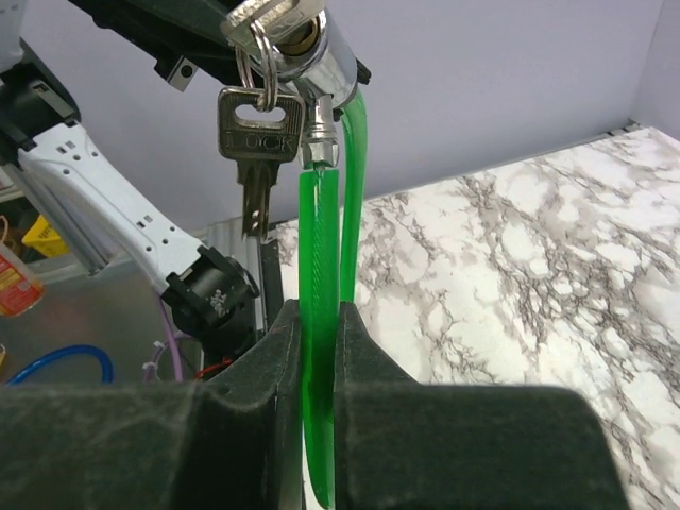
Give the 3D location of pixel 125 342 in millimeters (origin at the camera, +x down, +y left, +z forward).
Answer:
(123, 313, 597)

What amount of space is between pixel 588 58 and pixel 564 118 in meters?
0.104

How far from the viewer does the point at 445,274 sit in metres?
0.582

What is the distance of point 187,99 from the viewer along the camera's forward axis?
24.64 inches

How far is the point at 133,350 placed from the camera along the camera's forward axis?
0.584 meters

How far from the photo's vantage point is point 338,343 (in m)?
0.106

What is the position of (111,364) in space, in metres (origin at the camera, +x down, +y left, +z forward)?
(0.148, 0.319, 0.568)

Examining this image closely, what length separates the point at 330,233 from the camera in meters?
0.114

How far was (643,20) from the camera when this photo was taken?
0.688 m

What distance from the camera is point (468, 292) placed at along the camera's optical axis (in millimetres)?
552

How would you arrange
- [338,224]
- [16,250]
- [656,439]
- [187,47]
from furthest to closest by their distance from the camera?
[16,250] > [656,439] > [187,47] > [338,224]

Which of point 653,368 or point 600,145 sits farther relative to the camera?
point 600,145

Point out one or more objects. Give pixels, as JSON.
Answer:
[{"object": "spare key", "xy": [255, 133]}]

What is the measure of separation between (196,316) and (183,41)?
0.330 m

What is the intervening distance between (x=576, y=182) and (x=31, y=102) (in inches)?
29.08

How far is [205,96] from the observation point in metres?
0.629

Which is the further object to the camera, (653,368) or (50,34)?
(50,34)

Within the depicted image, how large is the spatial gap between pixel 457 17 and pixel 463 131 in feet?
0.622
